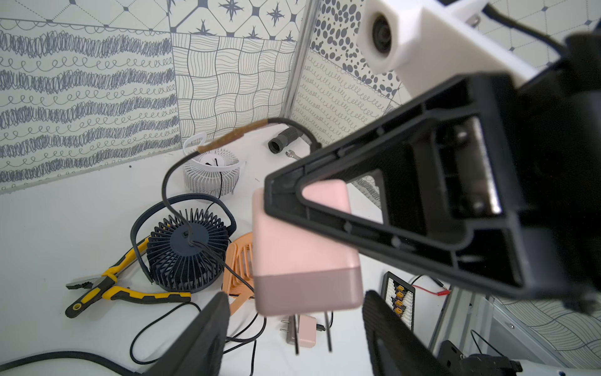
[INFO] the dark fan at (187,247) left/right of gripper: Left
[INFO] remaining fingertip advance to the dark fan at (187,247): 20.6 cm
[INFO] the pink plug at (303,254) left-right offset relative to the gripper: Right: 0.2 cm
[INFO] Image up/down needed from the gripper's centerline for the pink plug at (303,254): Up
[INFO] the pink plug at (303,254) distance from viewpoint: 7.9 cm
